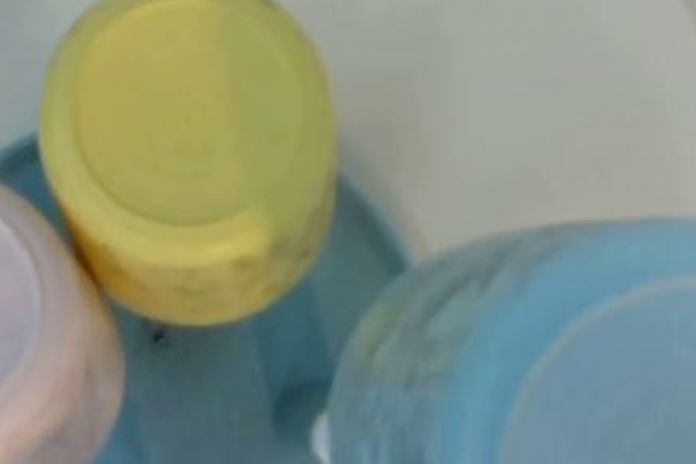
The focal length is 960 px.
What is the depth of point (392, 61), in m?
0.356
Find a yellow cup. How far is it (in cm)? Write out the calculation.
Location: (186, 132)
Edge pixels: (42, 156), (334, 141)
Size in the image = √((334 - 42)² + (156 - 141)²) = 292 px
Actual size ≈ 6.0 cm
Distance = focal length × actual size / size in the image = 960 × 6.0 / 292 = 19.7 cm
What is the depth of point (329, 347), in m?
0.341
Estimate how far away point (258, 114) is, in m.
0.194
